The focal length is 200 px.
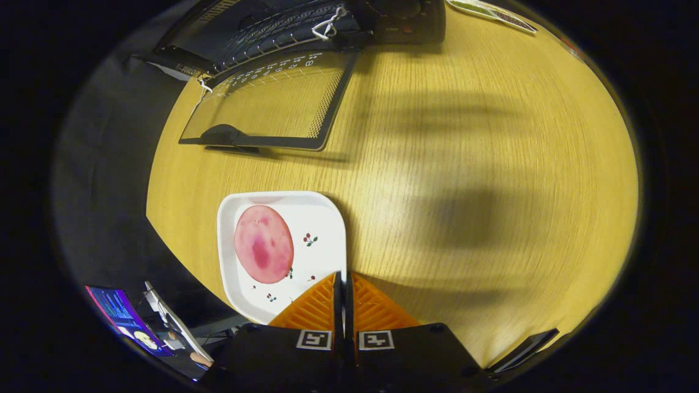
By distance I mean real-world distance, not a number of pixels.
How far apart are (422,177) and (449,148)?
0.100 ft

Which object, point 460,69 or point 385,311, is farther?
point 460,69

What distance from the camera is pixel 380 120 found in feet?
0.470

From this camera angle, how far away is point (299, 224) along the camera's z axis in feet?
0.540

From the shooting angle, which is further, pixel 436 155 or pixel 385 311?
pixel 436 155

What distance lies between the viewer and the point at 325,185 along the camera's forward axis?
0.161m

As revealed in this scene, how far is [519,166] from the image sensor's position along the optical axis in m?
0.104

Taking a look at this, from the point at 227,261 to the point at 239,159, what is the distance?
0.133 m

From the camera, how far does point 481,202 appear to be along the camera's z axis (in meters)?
0.116

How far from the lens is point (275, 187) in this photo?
181 mm

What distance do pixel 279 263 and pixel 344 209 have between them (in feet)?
0.282

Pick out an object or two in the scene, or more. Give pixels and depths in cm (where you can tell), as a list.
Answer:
- plate (325, 216): 15.6 cm
- toaster oven (294, 13)
- food (263, 244): 17.4 cm

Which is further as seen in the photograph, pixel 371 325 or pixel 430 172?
pixel 430 172

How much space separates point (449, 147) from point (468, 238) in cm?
7.4

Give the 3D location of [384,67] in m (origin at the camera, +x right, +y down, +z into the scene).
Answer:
(0.031, -0.131, 0.141)

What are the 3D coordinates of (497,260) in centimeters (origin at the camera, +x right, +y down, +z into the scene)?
(10.7, 5.2, 10.9)

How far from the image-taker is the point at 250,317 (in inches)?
6.11

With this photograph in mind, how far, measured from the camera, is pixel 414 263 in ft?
0.436
